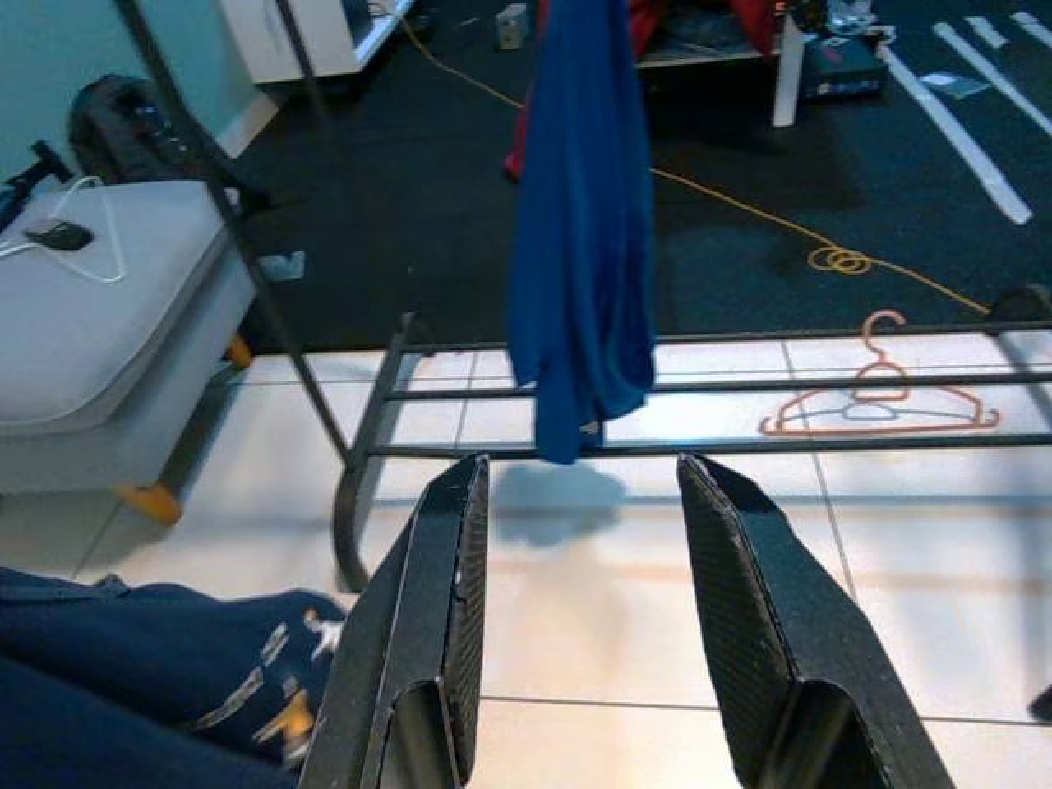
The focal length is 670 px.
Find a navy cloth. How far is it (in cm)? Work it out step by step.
Pixel: (579, 313)
Edge pixels: (516, 231), (650, 231)
Size in the image = 650 - 516 = 134 px
Actual size ~ 12.6 cm
Distance from the camera = focal length * actual size / size in the image = 670 * 12.6 / 134 = 63.0 cm
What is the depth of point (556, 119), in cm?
52.8
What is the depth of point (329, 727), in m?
0.07
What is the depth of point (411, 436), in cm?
110.9
